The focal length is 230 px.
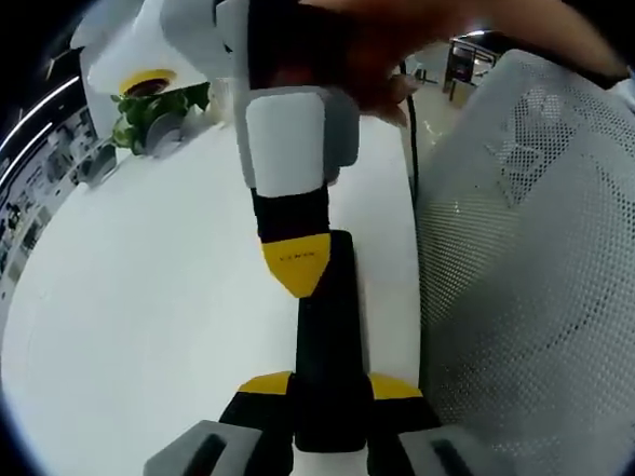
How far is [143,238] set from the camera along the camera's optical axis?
8.41 inches

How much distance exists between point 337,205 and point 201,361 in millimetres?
176

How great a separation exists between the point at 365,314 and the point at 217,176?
25.7cm

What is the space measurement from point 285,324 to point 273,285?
0.106 feet

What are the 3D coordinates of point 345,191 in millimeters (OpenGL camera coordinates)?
(28, 48, -231)

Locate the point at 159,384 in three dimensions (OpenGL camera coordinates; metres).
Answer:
(-0.118, -0.101, -0.109)

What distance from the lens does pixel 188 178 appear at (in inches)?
11.44

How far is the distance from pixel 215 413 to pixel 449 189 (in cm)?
24.4

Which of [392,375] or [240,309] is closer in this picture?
[392,375]

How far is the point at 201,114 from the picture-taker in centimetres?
52.5

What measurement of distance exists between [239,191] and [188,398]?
0.213 meters

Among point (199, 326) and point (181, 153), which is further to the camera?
point (181, 153)

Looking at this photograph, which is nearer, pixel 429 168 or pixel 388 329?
pixel 388 329

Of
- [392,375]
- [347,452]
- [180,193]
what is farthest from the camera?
[180,193]

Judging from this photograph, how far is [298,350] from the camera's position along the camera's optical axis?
0.354ft

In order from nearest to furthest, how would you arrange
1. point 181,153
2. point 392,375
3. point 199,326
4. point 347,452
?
point 347,452
point 392,375
point 199,326
point 181,153

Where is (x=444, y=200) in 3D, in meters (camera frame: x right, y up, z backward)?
(0.109, 0.035, -0.174)

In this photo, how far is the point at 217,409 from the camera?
0.334ft

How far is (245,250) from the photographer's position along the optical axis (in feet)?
0.614

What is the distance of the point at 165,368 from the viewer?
0.118 metres

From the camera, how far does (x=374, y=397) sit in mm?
70

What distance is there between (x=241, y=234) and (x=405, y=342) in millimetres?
161

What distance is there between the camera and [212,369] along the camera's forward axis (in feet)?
0.395
